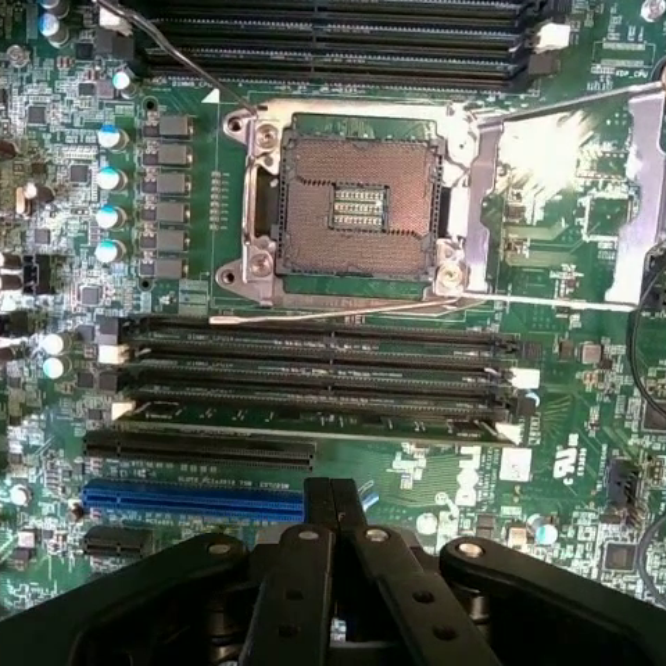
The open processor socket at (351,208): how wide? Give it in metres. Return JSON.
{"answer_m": 0.058}

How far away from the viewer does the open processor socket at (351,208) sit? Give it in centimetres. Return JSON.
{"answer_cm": 20.2}

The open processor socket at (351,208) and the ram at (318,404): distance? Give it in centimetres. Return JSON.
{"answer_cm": 7.5}

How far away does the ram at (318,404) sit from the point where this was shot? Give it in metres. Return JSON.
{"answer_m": 0.210}

